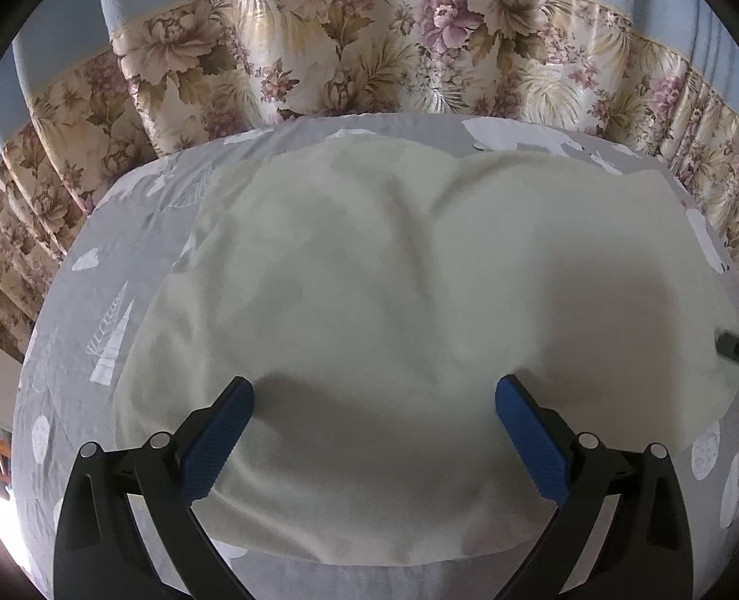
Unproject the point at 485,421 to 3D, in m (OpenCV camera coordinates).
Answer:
(0.046, 0.048, 0.104)

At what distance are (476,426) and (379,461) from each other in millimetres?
40

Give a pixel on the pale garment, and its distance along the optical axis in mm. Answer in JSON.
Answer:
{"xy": [396, 301], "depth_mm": 134}

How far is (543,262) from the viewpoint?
0.420ft

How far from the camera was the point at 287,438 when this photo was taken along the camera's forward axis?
10.6 cm

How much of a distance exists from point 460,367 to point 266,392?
0.082 m

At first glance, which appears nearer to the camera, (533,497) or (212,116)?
(533,497)

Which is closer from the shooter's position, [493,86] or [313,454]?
[313,454]

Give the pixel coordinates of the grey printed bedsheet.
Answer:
(85, 325)

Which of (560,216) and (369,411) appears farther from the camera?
(560,216)

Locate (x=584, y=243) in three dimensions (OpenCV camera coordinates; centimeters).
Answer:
(11.5, -3.0, 12.7)

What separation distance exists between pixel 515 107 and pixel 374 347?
1.700 ft

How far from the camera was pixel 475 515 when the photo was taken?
84mm

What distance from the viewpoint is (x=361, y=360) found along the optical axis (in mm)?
121

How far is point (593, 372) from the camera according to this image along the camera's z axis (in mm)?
98

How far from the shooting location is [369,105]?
430 millimetres

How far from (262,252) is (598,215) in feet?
0.650

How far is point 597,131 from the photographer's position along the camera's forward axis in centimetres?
31.9

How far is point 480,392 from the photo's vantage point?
4.37 inches
